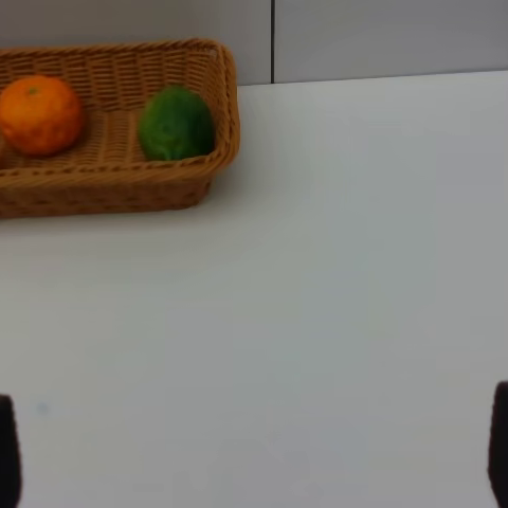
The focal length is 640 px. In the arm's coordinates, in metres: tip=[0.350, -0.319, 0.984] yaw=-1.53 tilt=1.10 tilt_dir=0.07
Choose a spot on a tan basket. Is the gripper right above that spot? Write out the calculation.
Tan basket: pixel (104, 175)
Spot straight below the gripper: below the picture
Gap right in the picture ≈ -0.110 m
Gap up in the picture ≈ 0.304 m
Picture right, in the arm's axes = (cos(yaw), sin(yaw)) = (cos(-1.53), sin(-1.53)) = (0.041, -0.999)
Picture up, in the arm's axes = (-sin(yaw), cos(yaw)) = (0.999, 0.041)
Move = gap right × picture right + gap up × picture up = -0.110 × (0.041, -0.999) + 0.304 × (0.999, 0.041) = (0.299, 0.122) m
Goal = tip + move = (0.350, -0.319) + (0.299, 0.122) = (0.649, -0.197) m
Distance to move = √(0.299² + 0.122²) = 0.323 m
Lined up (within 0.02 m)? 0.323 ≥ 0.02, so no
